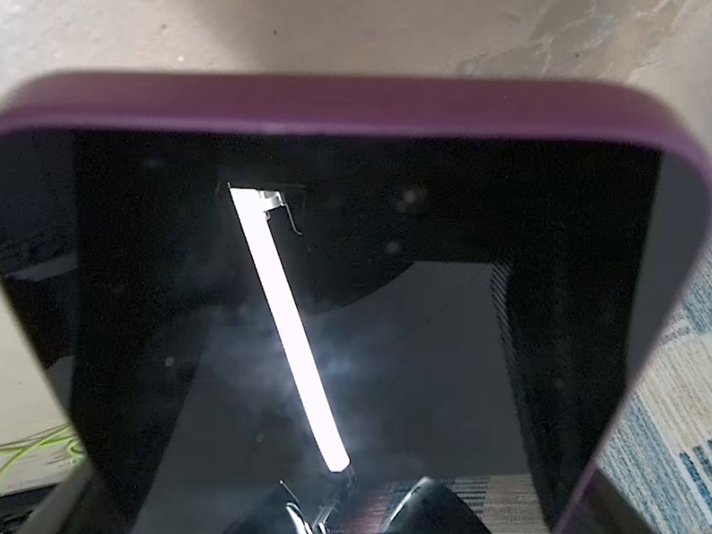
**Now determine: pixel <653, 108> or pixel <353, 57>, which is farther from the camera?
a. pixel <353, 57> b. pixel <653, 108>**
a

**For this image, is pixel <75, 413> less than 40 millimeters away from the camera?
a. Yes b. No**
b

**From this vantage point, how far off is pixel <647, 112>?
a. 10 millimeters b. 48 millimeters c. 22 millimeters**
b

